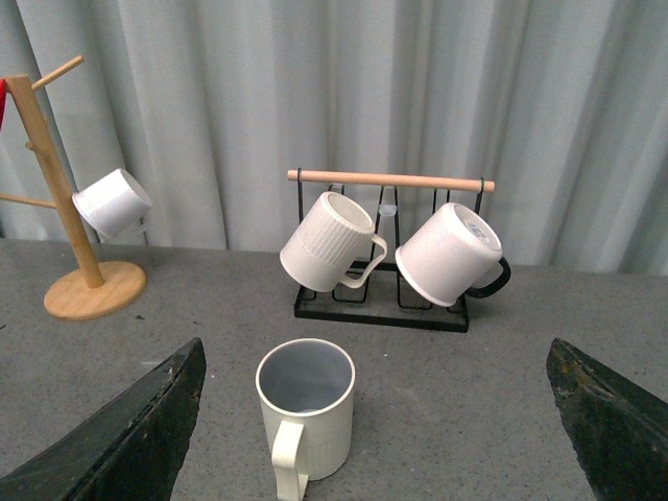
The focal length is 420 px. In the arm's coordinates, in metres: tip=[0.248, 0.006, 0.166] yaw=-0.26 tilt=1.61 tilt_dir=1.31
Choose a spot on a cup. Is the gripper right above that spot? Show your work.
Cup: pixel (305, 378)
Where the gripper would land: below the image
Error right in the image: about -0.043 m
Error up in the image: about 0.221 m
Image right, in the arm's axes = (cos(yaw), sin(yaw)) = (cos(-0.26), sin(-0.26)) = (0.966, -0.257)
Image up, in the arm's axes = (-sin(yaw), cos(yaw)) = (0.257, 0.966)
Move = error right * image right + error up * image up = -0.043 * (0.966, -0.257) + 0.221 * (0.257, 0.966) = (0.015, 0.225) m
New position = tip + move = (0.248, 0.006) + (0.015, 0.225) = (0.263, 0.231) m
Distance to move = sqrt(0.015^2 + 0.225^2) = 0.225 m
Lined up (within 0.02 m)? 0.225 >= 0.02, so no
